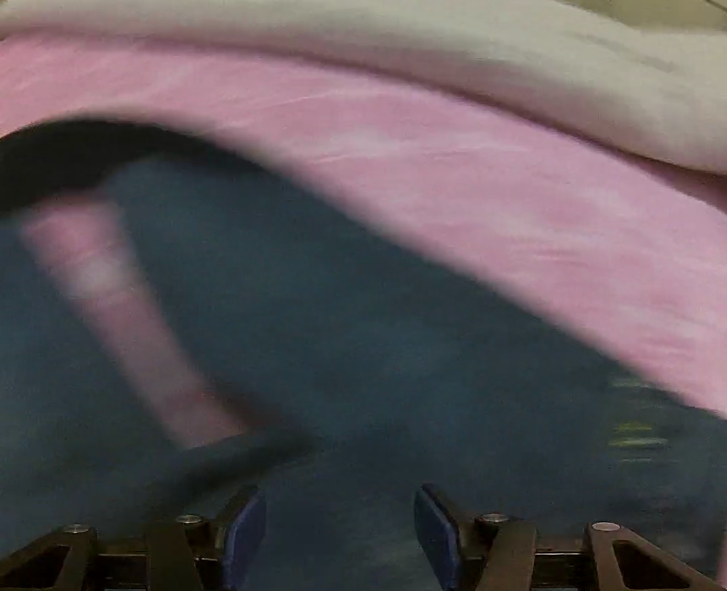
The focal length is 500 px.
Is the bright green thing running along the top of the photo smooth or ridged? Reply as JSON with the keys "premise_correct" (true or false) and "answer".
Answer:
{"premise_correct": false, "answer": "The thing running along the top is not bright green; it is a pale, off-white colour, and it looks mostly smooth."}
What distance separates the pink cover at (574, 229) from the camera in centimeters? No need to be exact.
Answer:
approx. 54 cm
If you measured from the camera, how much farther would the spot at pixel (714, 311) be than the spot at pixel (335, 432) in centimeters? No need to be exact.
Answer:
approx. 18 cm
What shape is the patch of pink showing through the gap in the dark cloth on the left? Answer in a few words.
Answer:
A narrow, slanted strip
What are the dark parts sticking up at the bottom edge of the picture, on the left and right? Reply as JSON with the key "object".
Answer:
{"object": "the fingers of the gripper"}
